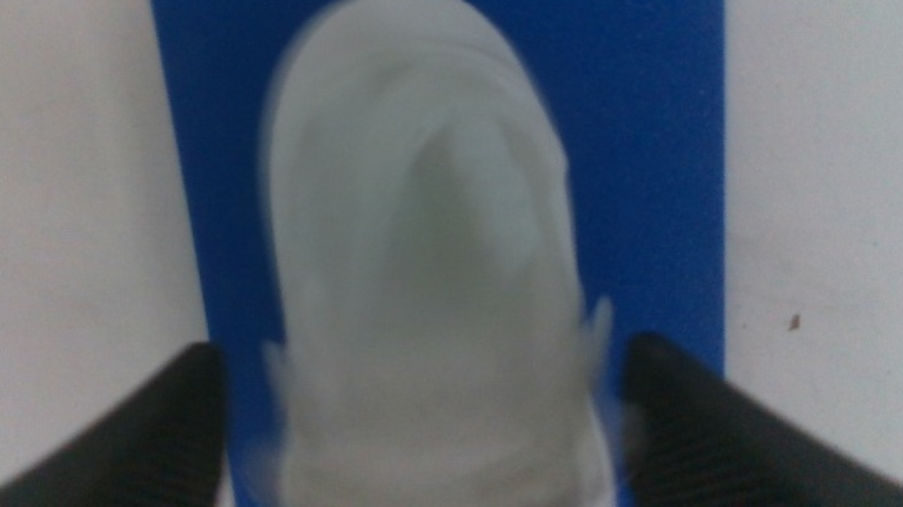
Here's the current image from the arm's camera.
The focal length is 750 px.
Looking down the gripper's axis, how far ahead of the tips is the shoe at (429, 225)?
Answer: 2.7 centimetres or so.
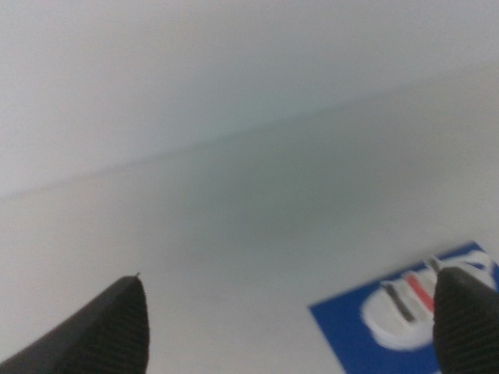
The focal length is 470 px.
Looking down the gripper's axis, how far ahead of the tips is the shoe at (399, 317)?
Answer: 24.5 centimetres or so.
